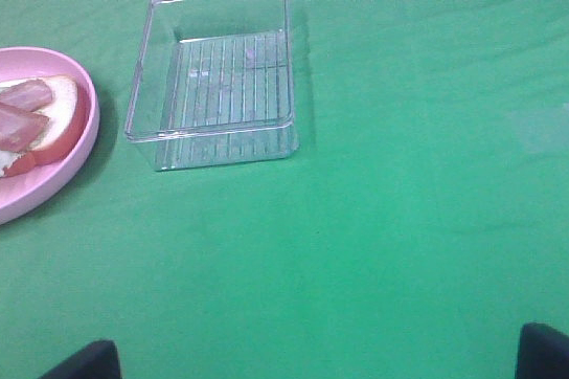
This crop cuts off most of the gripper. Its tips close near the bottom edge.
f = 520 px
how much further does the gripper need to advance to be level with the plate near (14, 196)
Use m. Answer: Something like 0.314m.
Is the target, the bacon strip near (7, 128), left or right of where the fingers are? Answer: Hmm, left.
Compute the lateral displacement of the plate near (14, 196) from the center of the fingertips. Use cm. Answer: It's 23.3cm left.
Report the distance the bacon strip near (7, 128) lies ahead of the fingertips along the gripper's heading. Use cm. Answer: Around 34.2cm to go.
